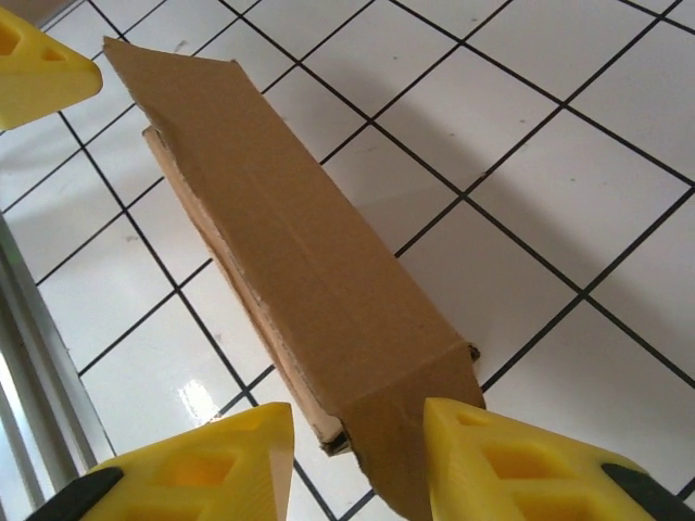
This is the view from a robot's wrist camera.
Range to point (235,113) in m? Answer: The camera is 0.157 meters from point (235,113).
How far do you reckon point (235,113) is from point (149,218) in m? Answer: roughly 0.238 meters
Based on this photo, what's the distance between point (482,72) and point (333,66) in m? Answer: Approximately 0.125 meters.
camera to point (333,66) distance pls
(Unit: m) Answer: That's 0.370 meters.
